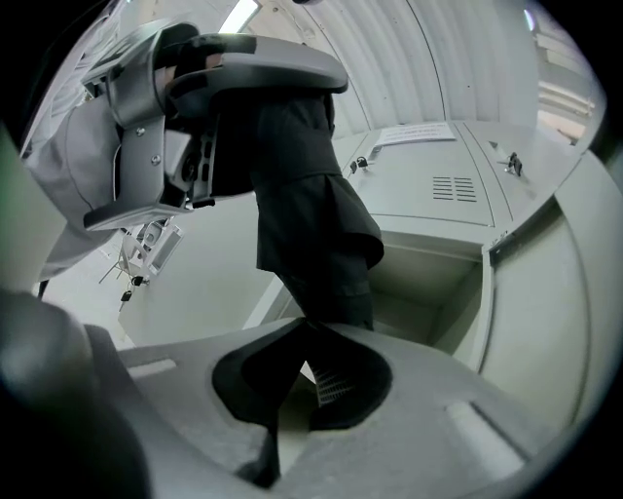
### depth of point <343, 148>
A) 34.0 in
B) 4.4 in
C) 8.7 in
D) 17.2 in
D

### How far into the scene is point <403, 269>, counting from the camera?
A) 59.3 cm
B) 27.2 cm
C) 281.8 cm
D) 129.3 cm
B

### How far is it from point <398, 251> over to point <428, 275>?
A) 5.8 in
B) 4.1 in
B

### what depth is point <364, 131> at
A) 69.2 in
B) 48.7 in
B

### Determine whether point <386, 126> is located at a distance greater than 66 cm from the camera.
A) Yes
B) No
A

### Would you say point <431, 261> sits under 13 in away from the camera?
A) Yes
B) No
A

